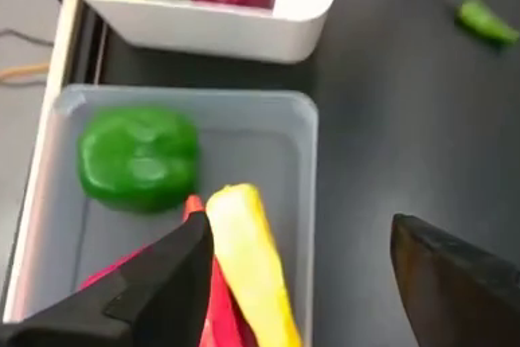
> Viewing this image upside down (turned, not mirrored), which side of the red pepper located at (218, 339) is the green pepper located at (139, 158) on, left or right?
right
> Which side edge of the image is the green pepper located at (139, 158) not nearer to than the yellow squash, right or left?
right
> With y measured downward from the top of the image, whose center has the lower y number, the yellow squash or the red pepper located at (218, 339)?
the yellow squash
